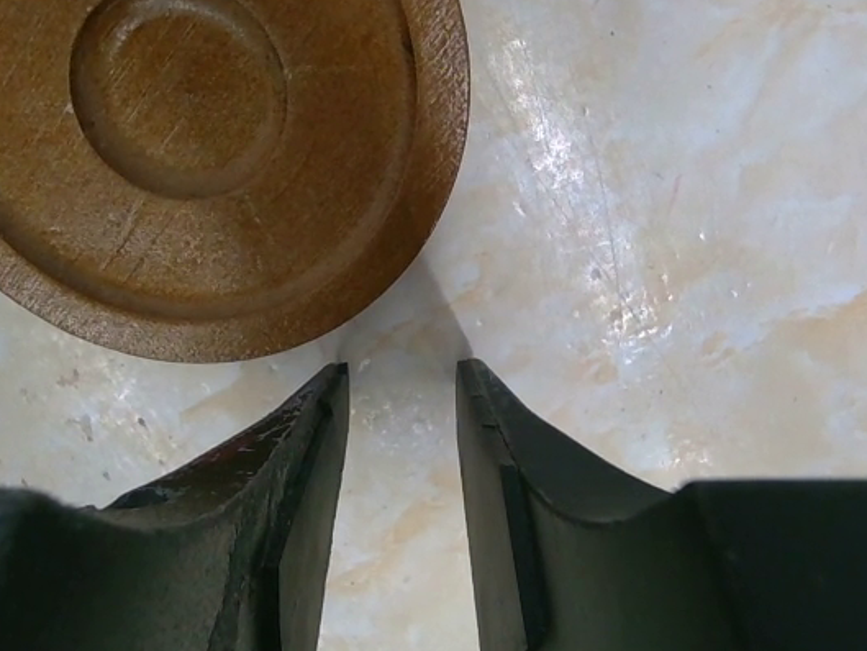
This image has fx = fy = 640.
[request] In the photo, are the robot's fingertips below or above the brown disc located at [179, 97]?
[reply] Below.
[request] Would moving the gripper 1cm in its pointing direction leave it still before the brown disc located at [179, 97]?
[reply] Yep.
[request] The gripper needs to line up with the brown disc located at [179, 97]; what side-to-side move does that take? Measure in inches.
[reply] 1.6 to the left
